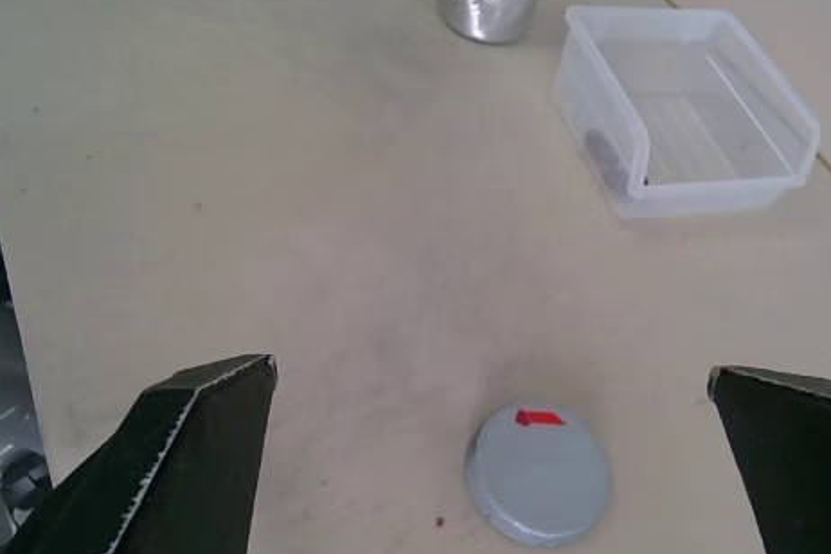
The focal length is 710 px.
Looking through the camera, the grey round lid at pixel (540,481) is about 23 cm away.
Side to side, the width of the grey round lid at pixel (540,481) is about 5 cm.
